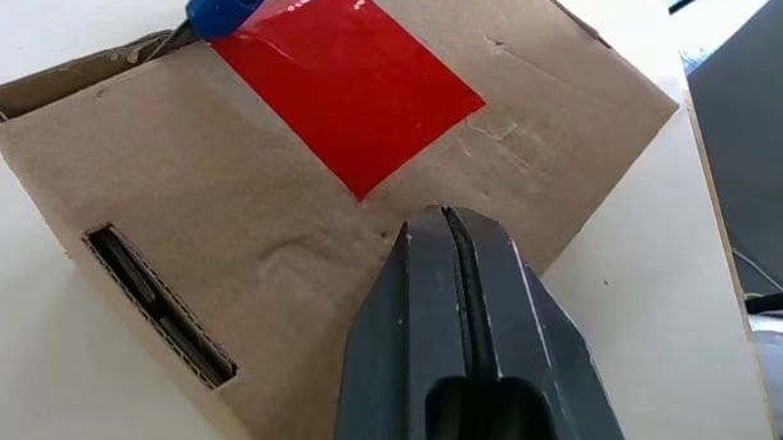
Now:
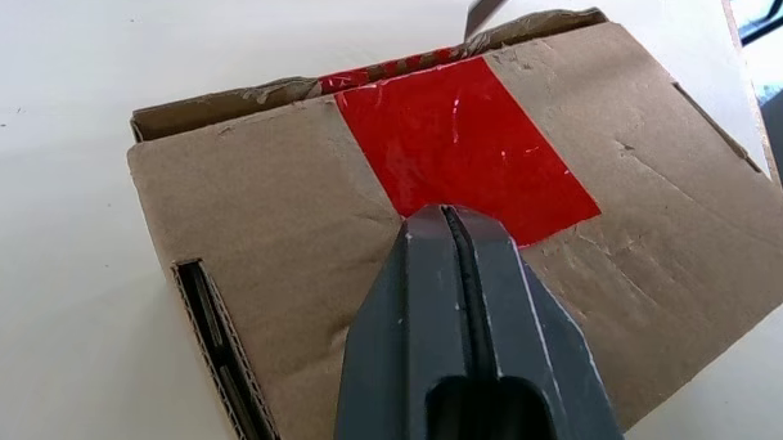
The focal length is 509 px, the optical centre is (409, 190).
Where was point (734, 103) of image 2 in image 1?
[643, 42]
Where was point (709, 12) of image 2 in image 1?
out of view
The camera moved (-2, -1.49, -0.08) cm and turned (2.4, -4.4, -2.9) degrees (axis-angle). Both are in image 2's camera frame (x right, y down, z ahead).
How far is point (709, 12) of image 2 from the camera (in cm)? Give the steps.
In image 1: out of view, so can't triangulate
Depth ~ 28.4 cm
